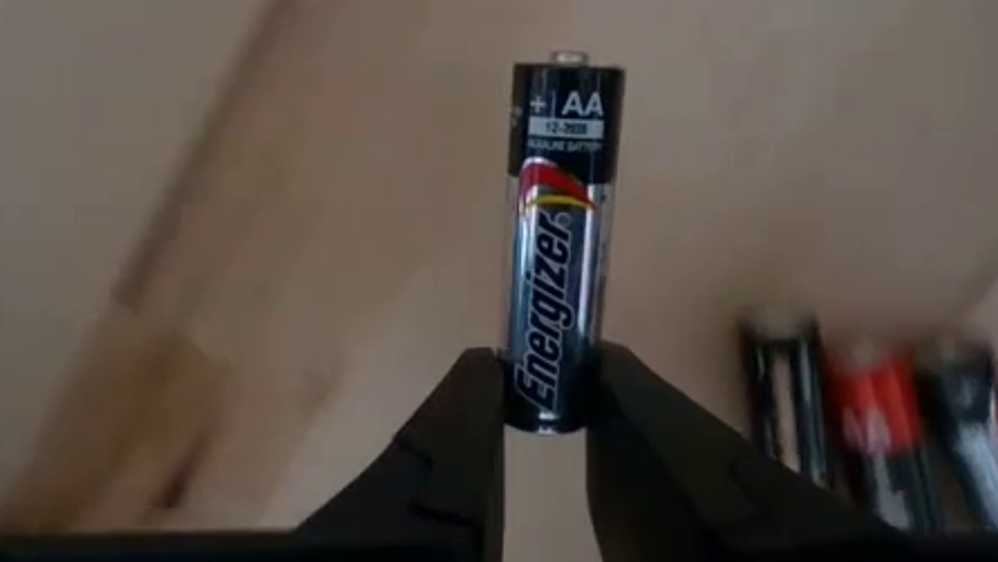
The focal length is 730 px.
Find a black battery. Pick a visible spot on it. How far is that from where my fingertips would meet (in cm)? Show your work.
Where the fingertips would meet: at (539, 382), depth ≈ 11.0 cm
Black battery: at (777, 334), depth ≈ 13.6 cm
Ahead = object depth - fingertip depth = 13.6 - 11.0 = 2.6 cm
Right of the fingertips ≈ 4.7 cm
Down from the fingertips ≈ -0.4 cm
Total distance = √(ahead² + right² + down²) = √(2.6² + 4.7² + (-0.4)²) = 5.4 cm
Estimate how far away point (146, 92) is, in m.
0.136
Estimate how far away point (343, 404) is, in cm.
14.7
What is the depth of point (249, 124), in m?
0.138
